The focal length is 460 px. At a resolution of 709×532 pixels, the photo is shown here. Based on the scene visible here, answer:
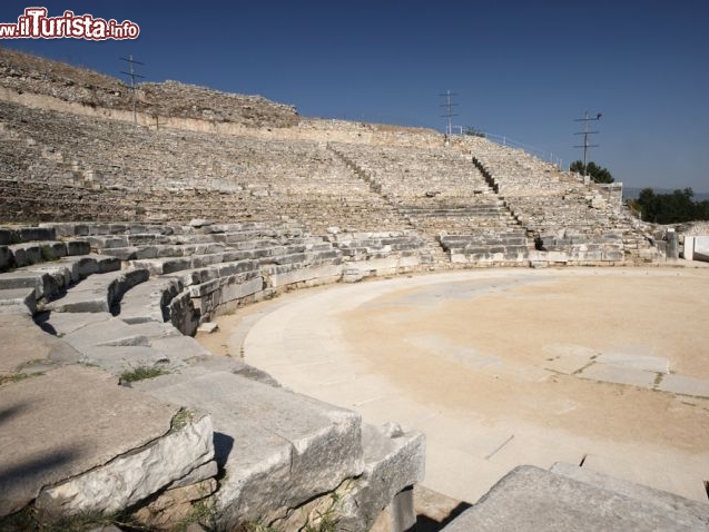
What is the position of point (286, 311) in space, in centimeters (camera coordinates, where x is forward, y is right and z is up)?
(904, -131, -88)

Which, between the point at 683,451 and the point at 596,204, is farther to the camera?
the point at 596,204

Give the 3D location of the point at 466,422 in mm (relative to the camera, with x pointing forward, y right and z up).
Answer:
(3882, 959, -1330)

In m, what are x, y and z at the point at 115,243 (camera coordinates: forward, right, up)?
(9.29, -4.71, 0.45)

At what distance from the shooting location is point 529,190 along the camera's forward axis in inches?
876

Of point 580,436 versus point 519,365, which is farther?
point 519,365

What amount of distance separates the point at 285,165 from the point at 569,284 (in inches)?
544

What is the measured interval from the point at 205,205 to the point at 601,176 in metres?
53.8

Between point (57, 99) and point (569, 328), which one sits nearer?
point (569, 328)

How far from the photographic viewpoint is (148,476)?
5.29ft

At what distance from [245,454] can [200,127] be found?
24.1 metres

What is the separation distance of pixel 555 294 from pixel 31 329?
9.62m

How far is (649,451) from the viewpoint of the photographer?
3.32m

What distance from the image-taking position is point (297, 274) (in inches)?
476

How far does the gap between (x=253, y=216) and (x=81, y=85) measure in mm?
12180

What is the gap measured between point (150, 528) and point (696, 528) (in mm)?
1929

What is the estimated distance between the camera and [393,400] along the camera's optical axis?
4.41 metres

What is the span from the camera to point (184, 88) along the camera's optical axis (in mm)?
24460

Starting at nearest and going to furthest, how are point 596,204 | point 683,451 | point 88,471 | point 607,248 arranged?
point 88,471 < point 683,451 < point 607,248 < point 596,204

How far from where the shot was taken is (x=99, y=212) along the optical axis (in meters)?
11.6

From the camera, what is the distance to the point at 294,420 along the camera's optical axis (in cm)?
227

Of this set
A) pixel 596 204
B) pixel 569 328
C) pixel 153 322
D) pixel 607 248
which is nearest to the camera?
pixel 153 322

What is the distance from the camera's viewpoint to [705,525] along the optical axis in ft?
5.28
